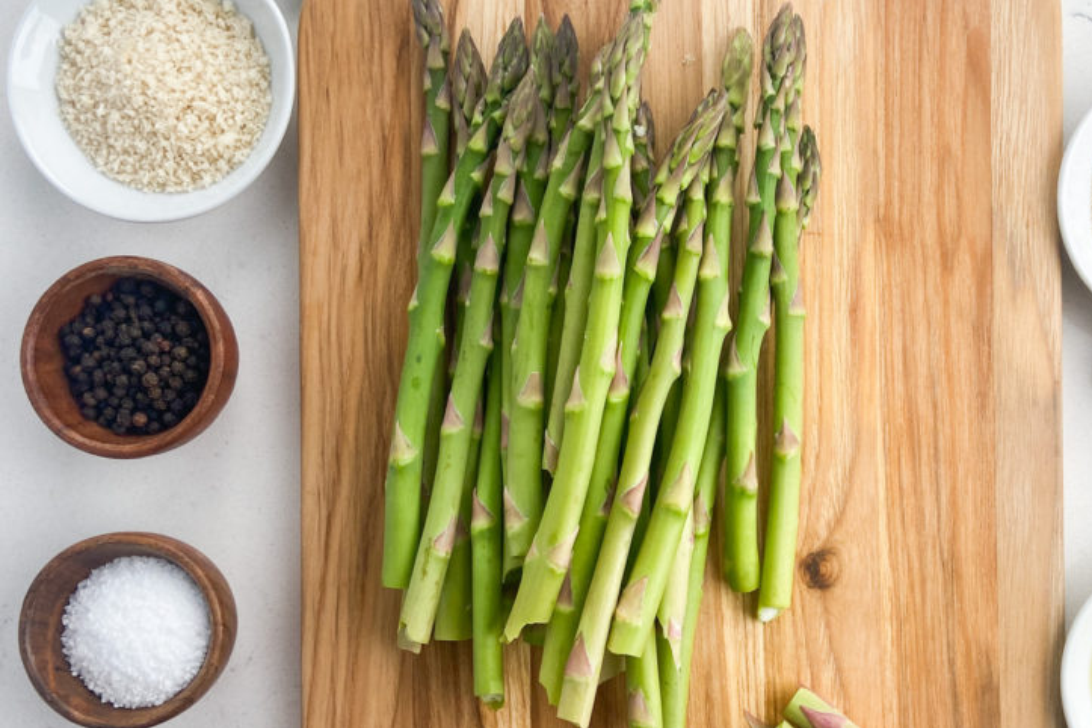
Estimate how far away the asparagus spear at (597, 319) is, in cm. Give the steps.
Endpoints: (648, 0), (538, 623)
True size ~ 20.7 cm
Size in the image = sqrt((648 - 538)**2 + (623 - 0)**2) = 633 px
Focal length ~ 1530 px
Depth = focal length * true size / size in the image = 1530 * 20.7 / 633 = 50.0 cm
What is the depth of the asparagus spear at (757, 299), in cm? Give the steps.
Endpoints: (783, 7), (731, 587)
True size ~ 19.4 cm
Size in the image = sqrt((783 - 731)**2 + (587 - 7)**2) = 582 px
Depth = focal length * true size / size in the image = 1530 * 19.4 / 582 = 51.0 cm
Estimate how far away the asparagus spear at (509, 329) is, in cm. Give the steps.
Endpoints: (554, 53), (502, 562)
True size ~ 17.1 cm
Size in the image = sqrt((554 - 502)**2 + (562 - 53)**2) = 512 px
Depth = focal length * true size / size in the image = 1530 * 17.1 / 512 = 51.1 cm
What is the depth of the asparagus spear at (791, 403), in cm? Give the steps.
Endpoints: (800, 132), (773, 618)
True size ~ 16.4 cm
Size in the image = sqrt((800 - 773)**2 + (618 - 132)**2) = 487 px
Depth = focal length * true size / size in the image = 1530 * 16.4 / 487 = 51.5 cm
